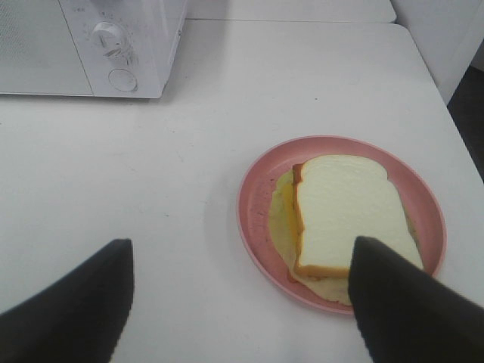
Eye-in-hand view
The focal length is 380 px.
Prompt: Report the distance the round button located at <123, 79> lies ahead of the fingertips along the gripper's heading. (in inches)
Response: 16.0 inches

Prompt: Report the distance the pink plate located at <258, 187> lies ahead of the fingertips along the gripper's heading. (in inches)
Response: 11.5 inches

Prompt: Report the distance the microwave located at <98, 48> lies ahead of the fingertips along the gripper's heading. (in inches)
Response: 14.4 inches

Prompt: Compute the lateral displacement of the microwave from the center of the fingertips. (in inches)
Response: 6.3 inches to the left

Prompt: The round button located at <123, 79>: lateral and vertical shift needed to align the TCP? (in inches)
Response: 5.8 inches to the left, 0.1 inches up

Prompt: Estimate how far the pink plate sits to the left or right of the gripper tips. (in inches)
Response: 1.0 inches to the right

